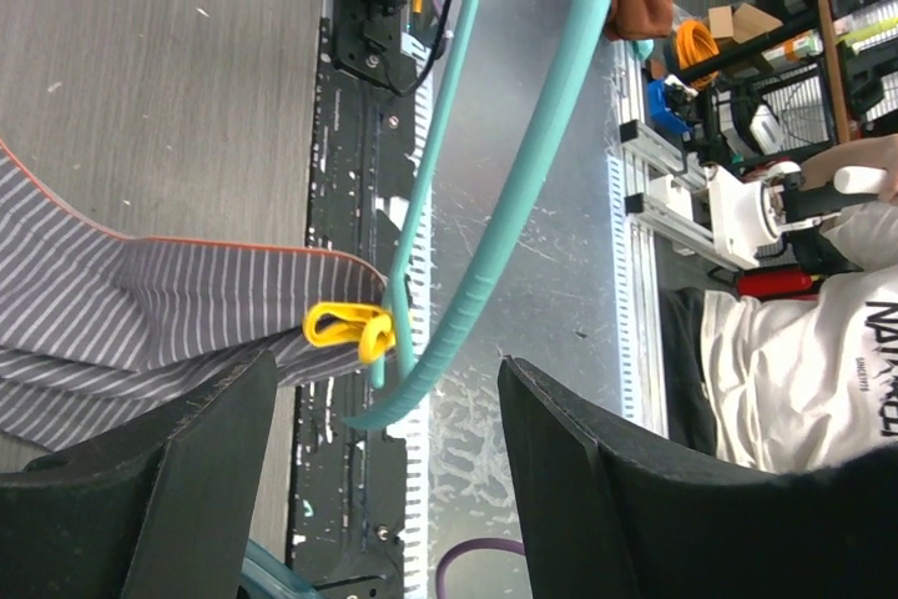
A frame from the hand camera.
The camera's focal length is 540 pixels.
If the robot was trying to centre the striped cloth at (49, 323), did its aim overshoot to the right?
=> yes
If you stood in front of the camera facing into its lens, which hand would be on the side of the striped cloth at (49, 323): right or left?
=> right
